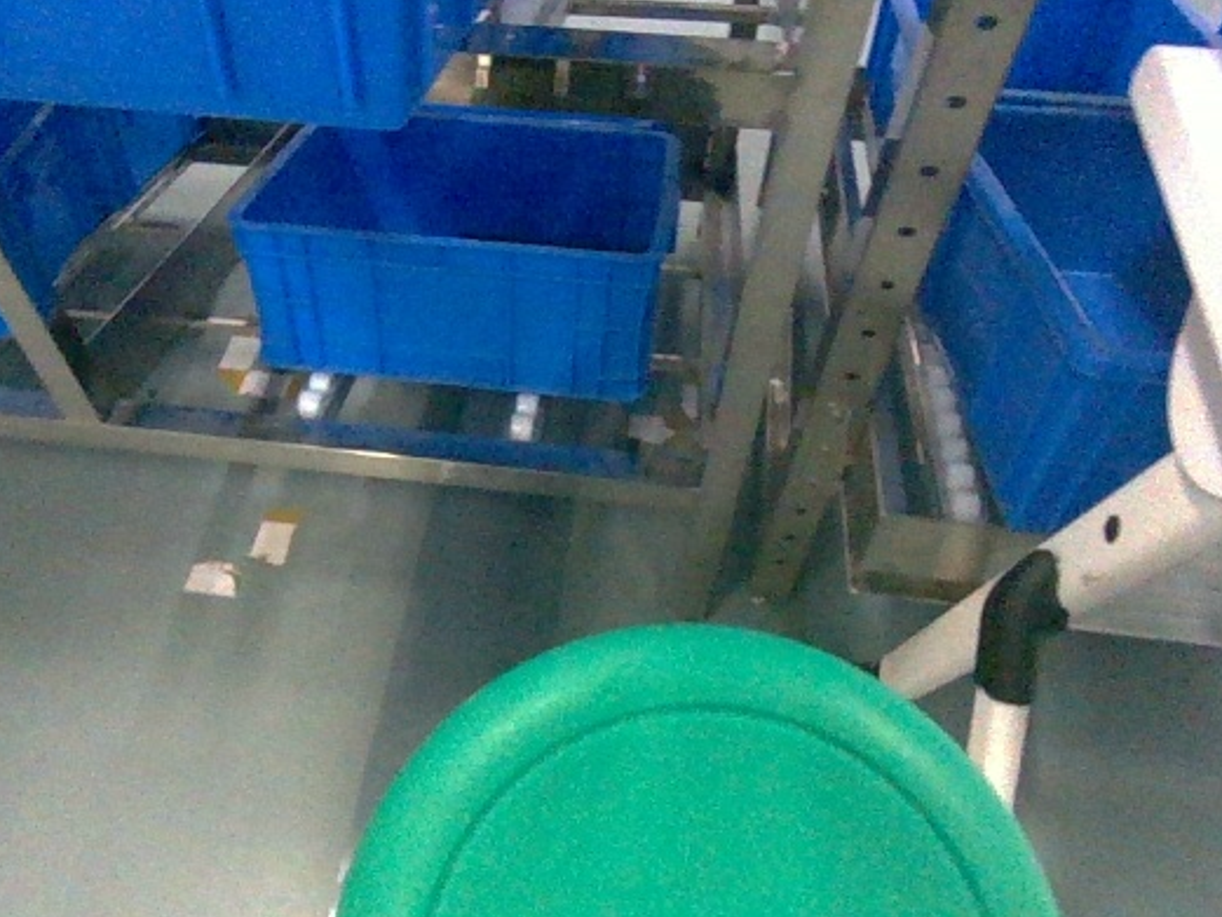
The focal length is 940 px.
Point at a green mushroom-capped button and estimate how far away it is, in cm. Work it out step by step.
Location: (702, 892)
Edges: (350, 868), (1040, 868)
Size in pixels = 1040 - 350 = 690 px
Actual size ≈ 5.0 cm
Depth = focal length * actual size / size in pixels = 940 * 5.0 / 690 = 6.8 cm
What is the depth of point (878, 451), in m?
0.818
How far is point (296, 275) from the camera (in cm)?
93.9
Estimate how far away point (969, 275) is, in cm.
84.3
